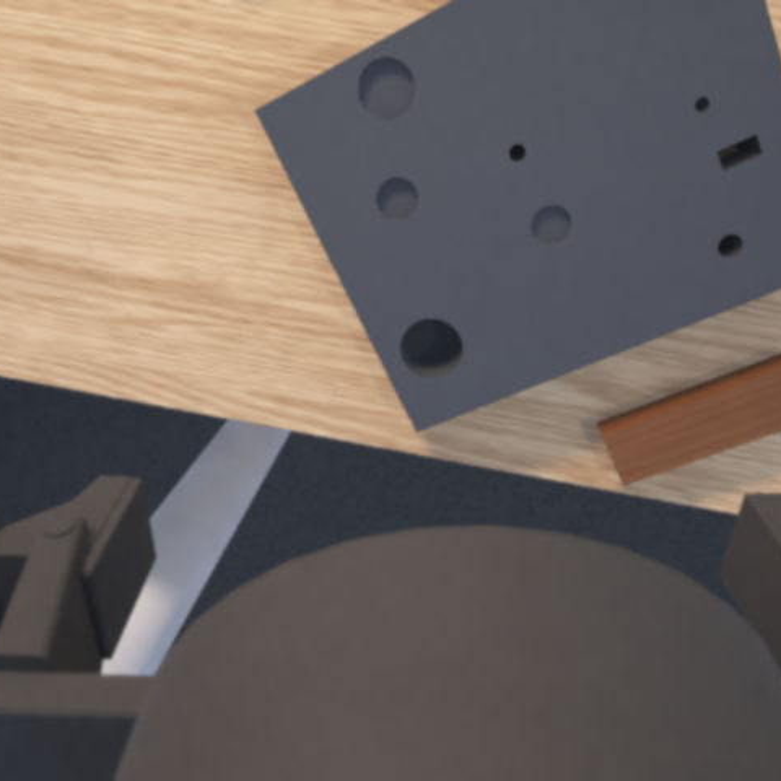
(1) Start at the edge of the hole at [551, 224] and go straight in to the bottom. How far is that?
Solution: 0.4 cm
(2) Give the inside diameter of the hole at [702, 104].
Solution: 0.6 cm
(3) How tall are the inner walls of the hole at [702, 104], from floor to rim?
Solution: 0.6 cm
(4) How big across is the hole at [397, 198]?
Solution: 2.0 cm
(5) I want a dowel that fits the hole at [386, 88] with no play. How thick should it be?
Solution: 2.6 cm
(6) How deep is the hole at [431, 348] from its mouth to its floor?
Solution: 2.6 cm
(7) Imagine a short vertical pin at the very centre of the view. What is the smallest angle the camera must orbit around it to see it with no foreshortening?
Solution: 68°
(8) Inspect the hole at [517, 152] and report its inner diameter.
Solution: 0.8 cm
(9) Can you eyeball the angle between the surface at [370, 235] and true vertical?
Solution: 90°
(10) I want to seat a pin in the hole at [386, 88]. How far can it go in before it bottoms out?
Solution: 0.4 cm
